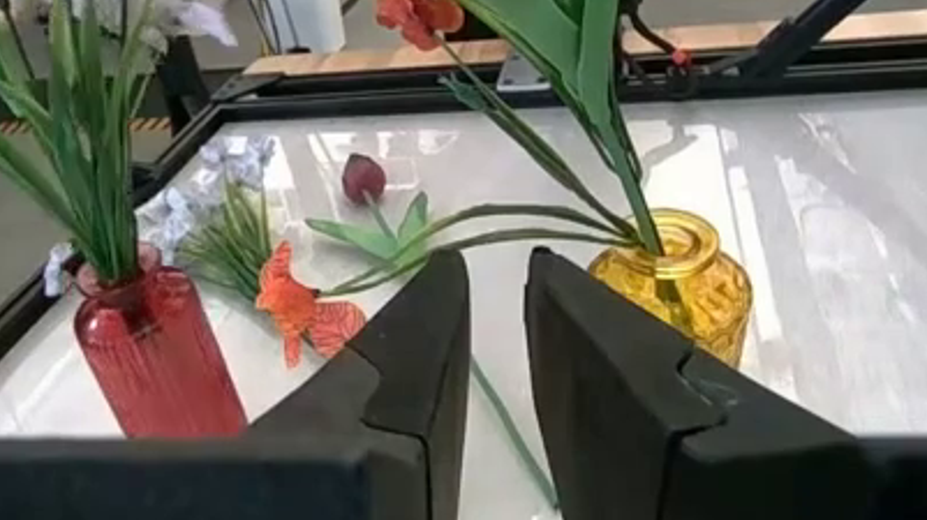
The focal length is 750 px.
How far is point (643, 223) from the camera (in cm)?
30.2
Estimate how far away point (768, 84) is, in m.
0.624
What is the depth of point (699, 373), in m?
0.069
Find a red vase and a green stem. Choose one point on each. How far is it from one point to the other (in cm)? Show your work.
Red vase: pixel (142, 329), depth ≈ 30.3 cm
Green stem: pixel (486, 387), depth ≈ 39.0 cm
Difference in the image plane ≈ 15.5 cm
Depth difference = 39.0 − 30.3 = 8.7 cm
Total distance = √(difference in the image plane² + depth difference²) = √(15.5² + 8.7²) = 17.8 cm
